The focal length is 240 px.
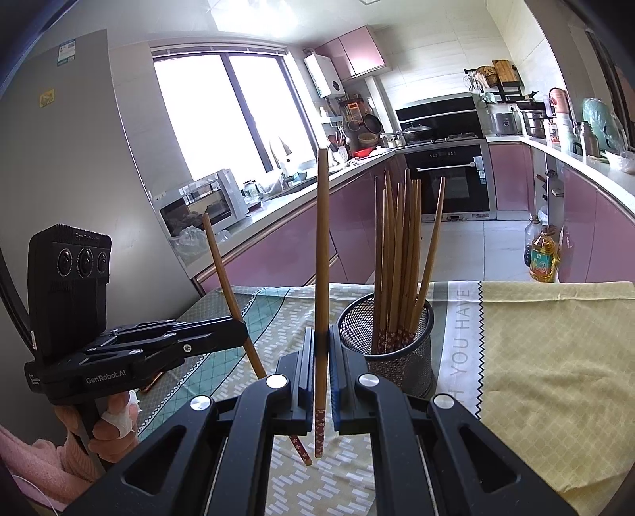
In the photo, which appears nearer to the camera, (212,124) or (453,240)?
(212,124)

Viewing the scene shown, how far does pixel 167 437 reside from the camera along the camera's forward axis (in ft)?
0.16

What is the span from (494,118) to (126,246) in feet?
8.59

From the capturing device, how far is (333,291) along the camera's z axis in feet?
1.38

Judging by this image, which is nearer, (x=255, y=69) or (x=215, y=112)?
(x=215, y=112)

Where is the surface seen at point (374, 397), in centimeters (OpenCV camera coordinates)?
(1.8, 4.0, 7.0)

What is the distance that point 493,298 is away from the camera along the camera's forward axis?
273 mm

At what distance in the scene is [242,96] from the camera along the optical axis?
1492 millimetres

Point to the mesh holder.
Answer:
[391,341]

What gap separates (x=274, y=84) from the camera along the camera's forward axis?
5.773ft

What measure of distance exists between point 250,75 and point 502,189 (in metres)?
2.44

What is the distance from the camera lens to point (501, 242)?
1524mm

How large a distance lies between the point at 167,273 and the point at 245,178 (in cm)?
127.4

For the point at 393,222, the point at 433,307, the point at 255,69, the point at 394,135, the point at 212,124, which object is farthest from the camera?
the point at 394,135

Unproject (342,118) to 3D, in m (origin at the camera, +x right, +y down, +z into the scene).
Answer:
(0.249, -1.648, 2.185)

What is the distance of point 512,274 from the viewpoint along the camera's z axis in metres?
1.22

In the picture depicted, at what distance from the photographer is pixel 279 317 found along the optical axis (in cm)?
43.4

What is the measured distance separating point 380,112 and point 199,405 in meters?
2.96
